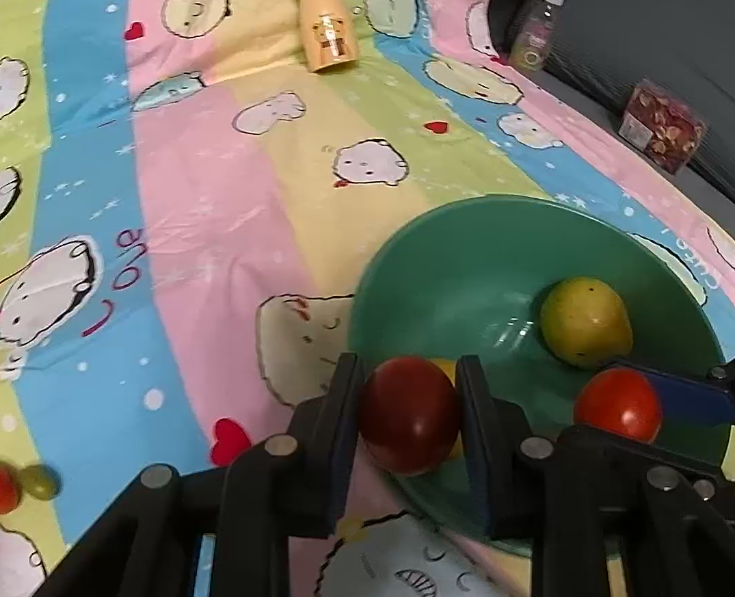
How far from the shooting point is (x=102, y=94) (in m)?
0.41

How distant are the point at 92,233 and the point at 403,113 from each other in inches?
13.34

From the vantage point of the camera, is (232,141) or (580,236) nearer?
(580,236)

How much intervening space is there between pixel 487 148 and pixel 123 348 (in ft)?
1.25

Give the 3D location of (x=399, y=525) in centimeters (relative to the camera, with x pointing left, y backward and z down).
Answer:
(-1.2, -16.7, 10.1)

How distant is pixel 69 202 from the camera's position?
311mm

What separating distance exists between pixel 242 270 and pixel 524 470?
0.22 meters

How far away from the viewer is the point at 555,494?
0.06 meters

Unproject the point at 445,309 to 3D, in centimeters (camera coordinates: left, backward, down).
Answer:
(-4.9, -26.2, 0.7)

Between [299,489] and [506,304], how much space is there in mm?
225

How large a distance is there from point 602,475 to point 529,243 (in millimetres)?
206

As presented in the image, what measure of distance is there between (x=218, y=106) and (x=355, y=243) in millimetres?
254

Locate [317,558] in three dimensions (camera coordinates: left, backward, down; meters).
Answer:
(0.027, -0.174, 0.126)

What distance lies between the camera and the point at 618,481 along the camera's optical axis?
67mm

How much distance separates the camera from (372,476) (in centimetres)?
18.0

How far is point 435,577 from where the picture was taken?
152mm

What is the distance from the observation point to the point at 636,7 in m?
0.48

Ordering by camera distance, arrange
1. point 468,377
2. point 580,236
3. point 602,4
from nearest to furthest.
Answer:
point 468,377 → point 580,236 → point 602,4

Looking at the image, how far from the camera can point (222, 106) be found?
0.41 metres

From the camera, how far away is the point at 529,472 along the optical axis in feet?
0.24

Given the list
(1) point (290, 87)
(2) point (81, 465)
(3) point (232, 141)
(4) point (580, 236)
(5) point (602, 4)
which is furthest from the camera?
(5) point (602, 4)

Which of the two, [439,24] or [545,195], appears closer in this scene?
[545,195]

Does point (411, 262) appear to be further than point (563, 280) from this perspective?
No
